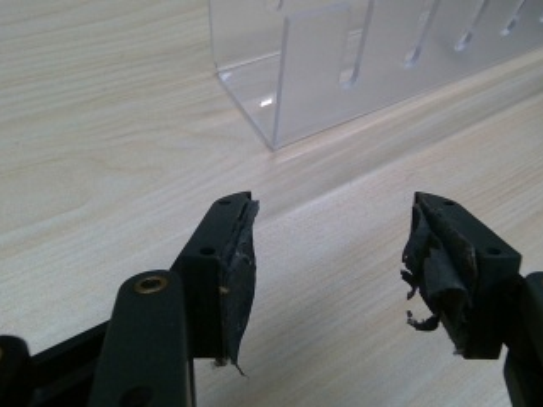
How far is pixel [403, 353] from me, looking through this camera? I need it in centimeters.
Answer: roughly 13.8 centimeters
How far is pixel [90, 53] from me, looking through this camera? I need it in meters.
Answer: roughly 0.221 meters
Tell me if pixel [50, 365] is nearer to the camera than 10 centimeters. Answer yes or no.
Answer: yes
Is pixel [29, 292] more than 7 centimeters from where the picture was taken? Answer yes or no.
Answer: yes
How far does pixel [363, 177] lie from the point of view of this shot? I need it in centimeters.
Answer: roughly 18.4 centimeters
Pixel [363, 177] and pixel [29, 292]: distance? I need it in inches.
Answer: roughly 5.9 inches
